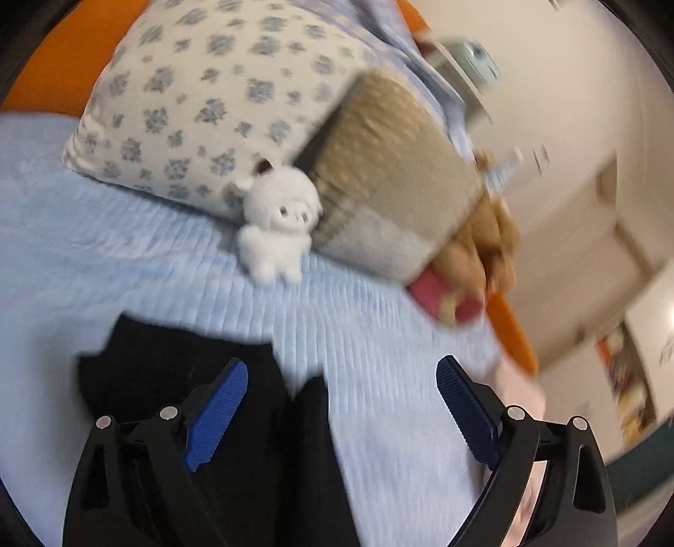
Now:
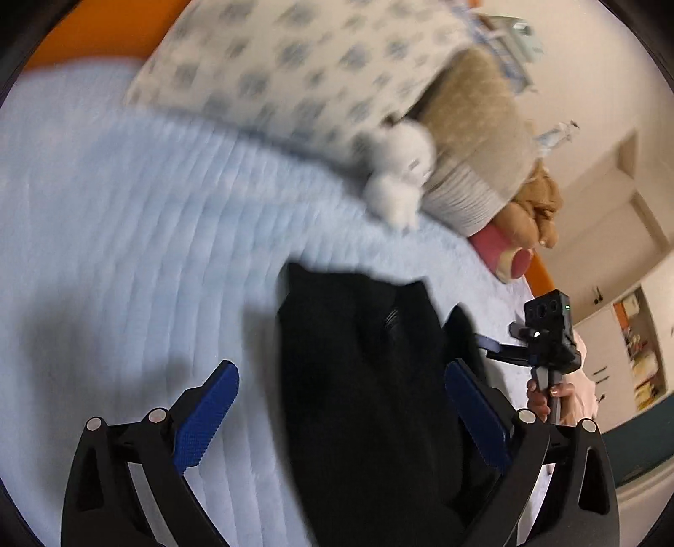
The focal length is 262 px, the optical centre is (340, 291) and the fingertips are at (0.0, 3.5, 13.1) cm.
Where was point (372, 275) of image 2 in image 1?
[204, 333]
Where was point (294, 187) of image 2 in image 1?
[168, 242]
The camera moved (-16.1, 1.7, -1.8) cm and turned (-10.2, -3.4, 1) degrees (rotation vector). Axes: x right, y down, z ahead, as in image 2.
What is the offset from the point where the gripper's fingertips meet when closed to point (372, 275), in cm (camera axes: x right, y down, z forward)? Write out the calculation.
In image 1: (204, 333)
Lens distortion: too large to triangulate
Depth ≈ 28.6 cm
Right of the camera = (x - centre x) × depth / focal length = (372 - 340) × 28.6 / 262 = 3.5 cm
Down from the camera = (y - centre y) × depth / focal length = (275 - 291) × 28.6 / 262 = -1.7 cm
From the fingertips = (right, down, depth) - fingertips = (3.5, -1.7, 28.6) - (0.0, 3.5, 13.1) = (3.5, -5.2, 15.5) cm
Between the fingers? no
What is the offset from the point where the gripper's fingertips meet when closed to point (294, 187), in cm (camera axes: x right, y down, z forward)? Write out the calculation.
In image 1: (168, 242)
Lens distortion: too large to triangulate
Depth ≈ 29.6 cm
Right of the camera ≈ -5.5 cm
Down from the camera ≈ -12.6 cm
From the fingertips = (right, down, depth) - fingertips = (-5.5, -12.6, 29.6) - (0.0, 3.5, 13.1) = (-5.5, -16.1, 16.5) cm
Between the fingers? no
